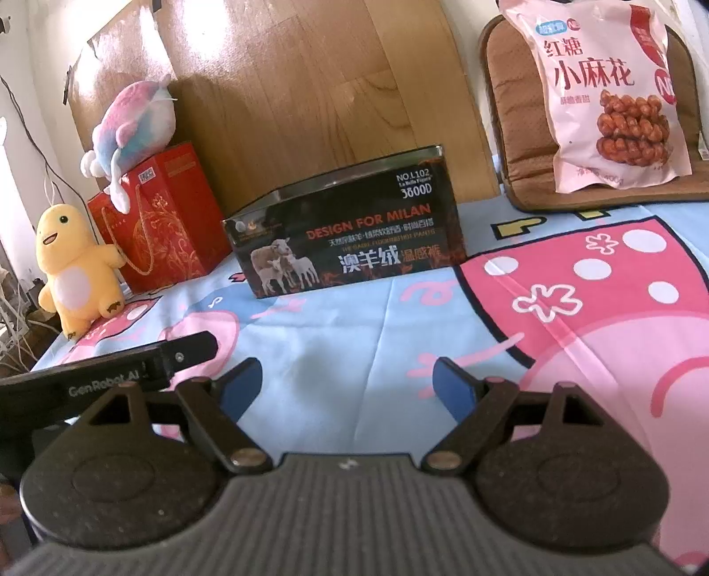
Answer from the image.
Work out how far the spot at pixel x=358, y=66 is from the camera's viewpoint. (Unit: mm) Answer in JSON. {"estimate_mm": 356}
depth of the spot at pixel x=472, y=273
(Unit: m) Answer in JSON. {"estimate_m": 0.233}
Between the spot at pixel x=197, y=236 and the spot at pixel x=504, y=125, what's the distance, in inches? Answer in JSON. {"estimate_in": 18.0}
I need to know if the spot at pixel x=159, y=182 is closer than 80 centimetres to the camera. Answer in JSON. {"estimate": true}
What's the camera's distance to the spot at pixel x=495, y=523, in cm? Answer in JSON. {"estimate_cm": 3.8}
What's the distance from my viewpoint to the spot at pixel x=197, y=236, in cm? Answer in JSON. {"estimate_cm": 45.5}
